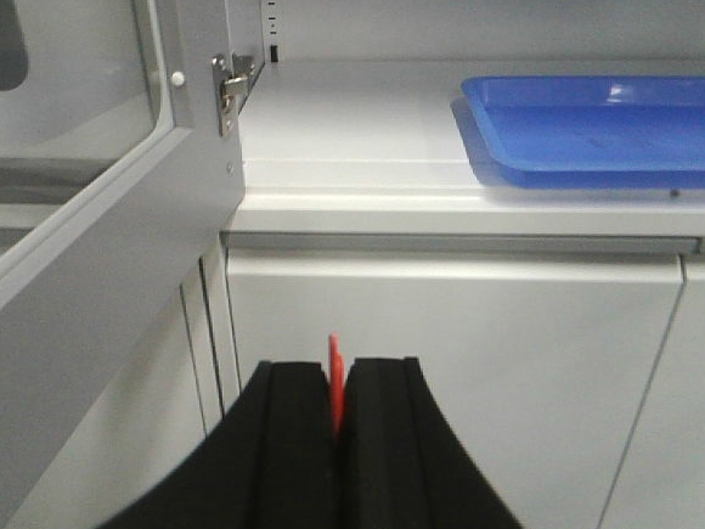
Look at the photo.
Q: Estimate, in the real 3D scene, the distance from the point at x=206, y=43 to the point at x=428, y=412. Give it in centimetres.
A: 38.2 centimeters
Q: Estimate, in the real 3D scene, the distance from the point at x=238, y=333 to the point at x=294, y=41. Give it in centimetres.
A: 48.3 centimeters
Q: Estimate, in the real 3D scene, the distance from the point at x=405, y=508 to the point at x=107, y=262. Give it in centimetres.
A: 26.5 centimeters
